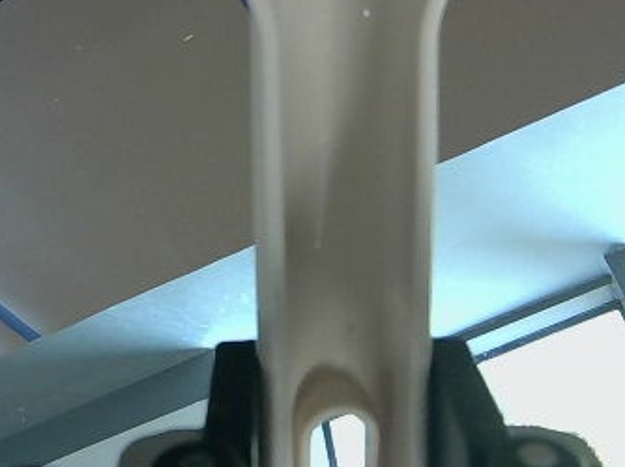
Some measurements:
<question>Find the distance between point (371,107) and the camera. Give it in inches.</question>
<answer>Roughly 5.7 in.</answer>
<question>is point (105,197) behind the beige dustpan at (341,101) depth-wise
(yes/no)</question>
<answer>Yes</answer>
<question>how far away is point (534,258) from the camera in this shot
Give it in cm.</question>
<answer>Around 184.5 cm.</answer>
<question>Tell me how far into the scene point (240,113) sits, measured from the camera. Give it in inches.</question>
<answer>Roughly 17.5 in from the viewpoint.</answer>
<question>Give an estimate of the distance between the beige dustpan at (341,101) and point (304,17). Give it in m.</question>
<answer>They're about 0.015 m apart.</answer>
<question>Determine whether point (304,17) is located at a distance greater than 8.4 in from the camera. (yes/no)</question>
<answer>No</answer>
